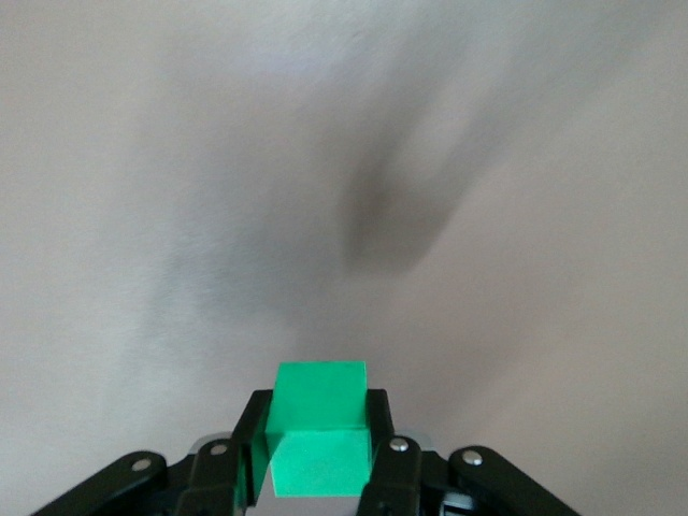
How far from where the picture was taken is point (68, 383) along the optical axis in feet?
0.850

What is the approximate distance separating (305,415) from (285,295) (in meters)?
0.104

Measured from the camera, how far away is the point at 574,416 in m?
0.293

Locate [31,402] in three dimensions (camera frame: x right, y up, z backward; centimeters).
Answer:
(-20.3, -9.2, -26.5)

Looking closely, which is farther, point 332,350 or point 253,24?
point 332,350

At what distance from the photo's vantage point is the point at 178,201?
8.23 inches

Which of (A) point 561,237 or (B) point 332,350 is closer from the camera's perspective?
(A) point 561,237

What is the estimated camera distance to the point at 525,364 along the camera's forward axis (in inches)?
10.57

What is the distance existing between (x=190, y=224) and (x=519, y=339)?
205mm

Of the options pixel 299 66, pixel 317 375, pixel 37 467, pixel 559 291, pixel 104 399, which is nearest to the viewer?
pixel 317 375

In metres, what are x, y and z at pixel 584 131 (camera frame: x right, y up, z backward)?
(0.116, 0.063, -0.202)

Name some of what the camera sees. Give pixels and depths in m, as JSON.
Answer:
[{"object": "green cube", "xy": [317, 441], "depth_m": 0.136}]

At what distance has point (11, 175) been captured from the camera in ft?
0.654

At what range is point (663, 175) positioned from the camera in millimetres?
214

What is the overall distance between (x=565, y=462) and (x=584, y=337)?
122mm

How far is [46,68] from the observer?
0.587ft

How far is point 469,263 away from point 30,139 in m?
0.227

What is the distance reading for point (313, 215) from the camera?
216mm
